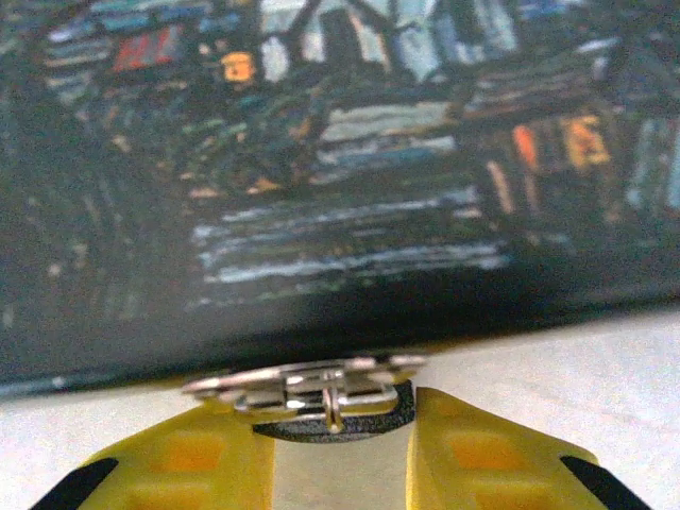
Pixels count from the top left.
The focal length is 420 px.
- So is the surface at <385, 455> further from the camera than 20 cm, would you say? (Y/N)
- N.
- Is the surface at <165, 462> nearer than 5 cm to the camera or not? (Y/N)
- N.
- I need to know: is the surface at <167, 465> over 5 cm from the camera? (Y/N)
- Y.
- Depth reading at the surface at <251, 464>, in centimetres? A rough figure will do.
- About 6 cm.
